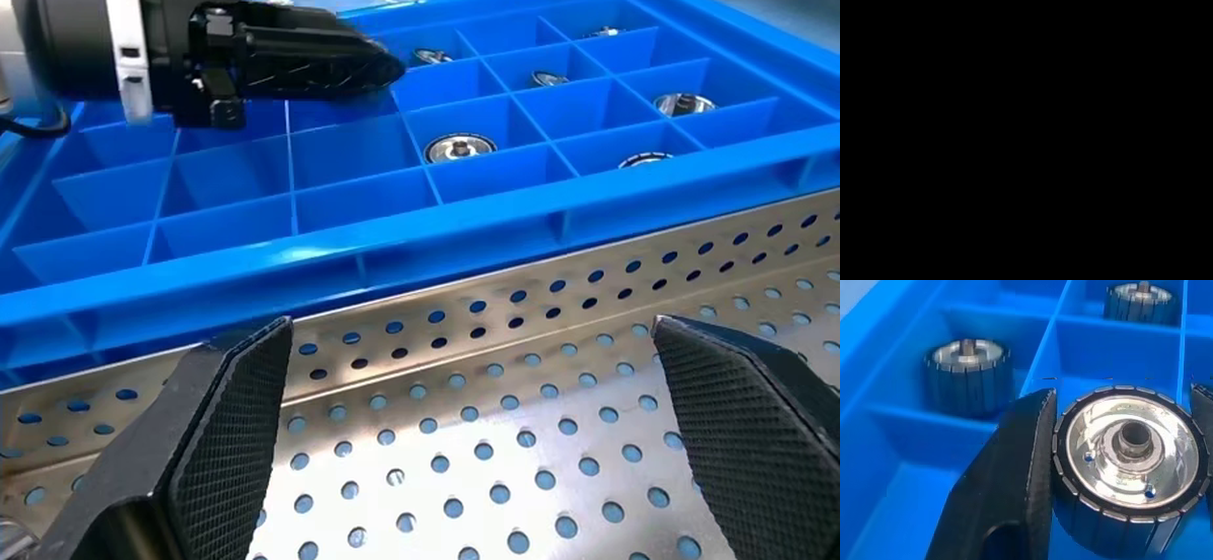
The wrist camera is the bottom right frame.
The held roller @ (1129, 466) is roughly 34 mm across.
